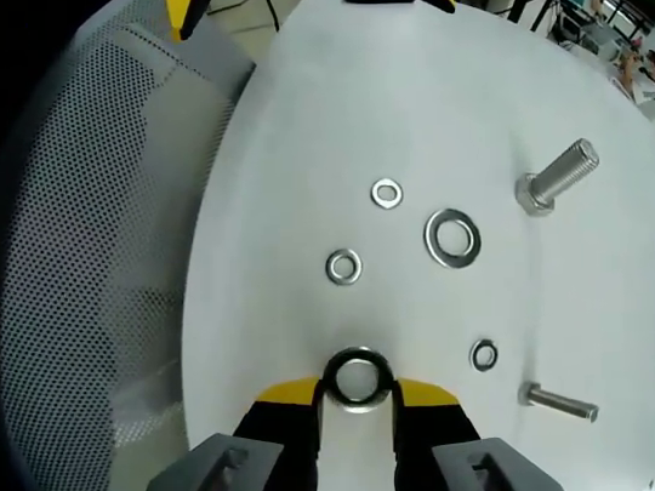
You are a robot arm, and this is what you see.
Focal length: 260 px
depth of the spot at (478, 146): 6.2 inches
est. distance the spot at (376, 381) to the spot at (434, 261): 2.9 inches
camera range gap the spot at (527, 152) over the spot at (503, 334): 1.4 inches
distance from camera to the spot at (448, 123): 6.5 inches
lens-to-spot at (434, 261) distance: 5.3 inches
